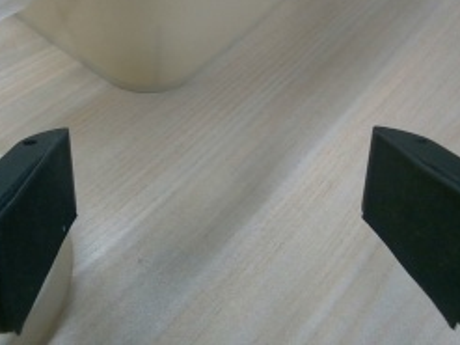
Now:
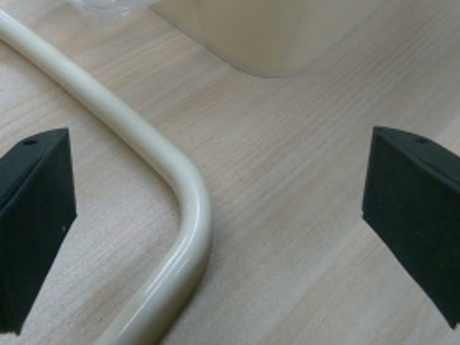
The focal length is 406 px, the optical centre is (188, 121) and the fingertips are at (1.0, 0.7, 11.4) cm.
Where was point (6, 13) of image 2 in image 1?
out of view
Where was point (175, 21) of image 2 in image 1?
[51, 37]
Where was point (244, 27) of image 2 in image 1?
[110, 41]
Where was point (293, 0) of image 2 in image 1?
[148, 13]
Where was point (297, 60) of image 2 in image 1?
[173, 73]
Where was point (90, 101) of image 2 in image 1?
out of view
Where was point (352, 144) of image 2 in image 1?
[229, 159]
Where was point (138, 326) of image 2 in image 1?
out of view
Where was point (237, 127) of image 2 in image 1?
[108, 148]
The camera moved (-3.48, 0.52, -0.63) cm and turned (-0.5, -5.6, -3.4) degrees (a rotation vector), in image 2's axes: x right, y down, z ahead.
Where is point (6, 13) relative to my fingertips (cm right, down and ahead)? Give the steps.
Same point in image 1: out of view, so can't triangulate
Depth by eye: about 17.6 cm
Right of the camera = (x - centre x) * depth / focal length = (6 - 188) * 17.6 / 406 = -7.9 cm
Down from the camera = (y - centre y) * depth / focal length = (13 - 121) * 17.6 / 406 = -4.7 cm
Offset = (right, down, depth) - fingertips = (-7.9, -4.7, 17.6) - (1.0, 0.7, 11.4) = (-8.9, -5.4, 6.2) cm
Is that point where the fingertips would close? no
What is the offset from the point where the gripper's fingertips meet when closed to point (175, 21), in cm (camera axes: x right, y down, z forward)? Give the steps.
Same point in image 1: (51, 37)
Lens distortion: small
Corrected for the turn = (51, 37) rotated by (0.5, 5.6, 3.4) degrees = (99, 29)
Parallax in x = 99 - 175 = -76 px
Pixels from centre = 99 - 188 = -89 px
Depth = (focal length * move right - pixels from centre * move ahead) / parallax = (406 * (-3.48) - (-89) * (-0.63)) / (-76) = (-1412.88 - 56.07) / (-76) = -1468.95 / (-76) = 19.3 cm
Right of the camera = (x - centre x) * depth / focal length = (175 - 188) * 19.3 / 406 = -0.6 cm
Down from the camera = (y - centre y) * depth / focal length = (21 - 121) * 19.3 / 406 = -4.8 cm
Offset = (right, down, depth) - fingertips = (-0.6, -4.8, 19.3) - (1.0, 0.7, 11.4) = (-1.6, -5.5, 7.9) cm
Is that point where the fingertips would close? no
